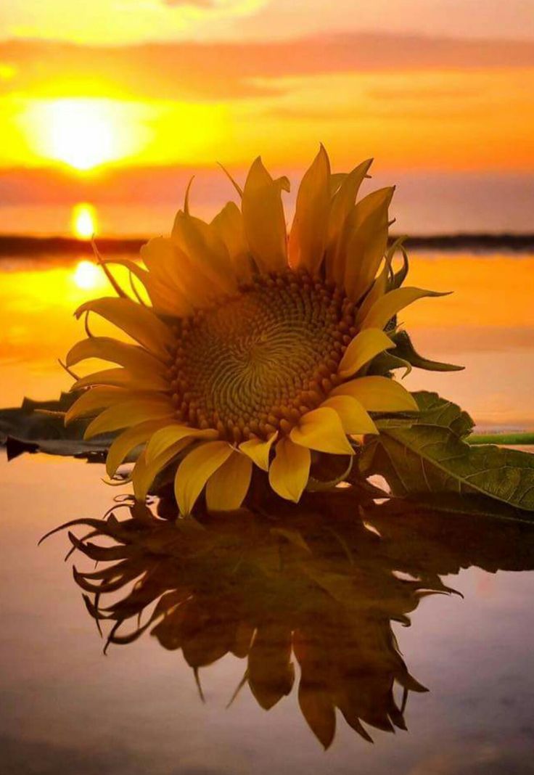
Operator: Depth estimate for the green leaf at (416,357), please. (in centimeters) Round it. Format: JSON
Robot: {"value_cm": 74}
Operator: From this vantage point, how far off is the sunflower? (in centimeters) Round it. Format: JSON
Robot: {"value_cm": 77}
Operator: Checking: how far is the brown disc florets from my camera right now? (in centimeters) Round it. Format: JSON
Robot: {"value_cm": 76}
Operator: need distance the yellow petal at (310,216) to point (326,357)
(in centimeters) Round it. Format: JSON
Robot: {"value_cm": 6}
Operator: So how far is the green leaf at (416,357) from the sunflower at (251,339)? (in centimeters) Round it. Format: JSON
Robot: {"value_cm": 7}
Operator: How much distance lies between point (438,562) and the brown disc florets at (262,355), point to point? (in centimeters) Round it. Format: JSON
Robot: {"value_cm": 12}
